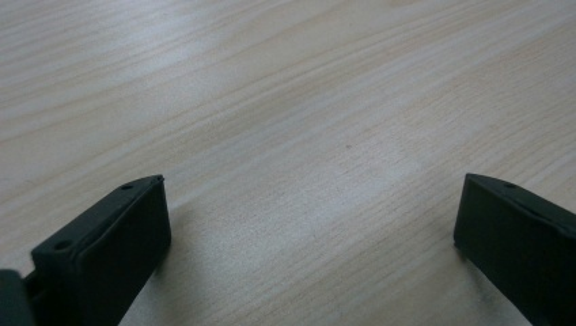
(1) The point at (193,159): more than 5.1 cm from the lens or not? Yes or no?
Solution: Yes.
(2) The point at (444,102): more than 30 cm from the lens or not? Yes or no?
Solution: No.
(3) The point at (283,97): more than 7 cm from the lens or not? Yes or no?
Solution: Yes.
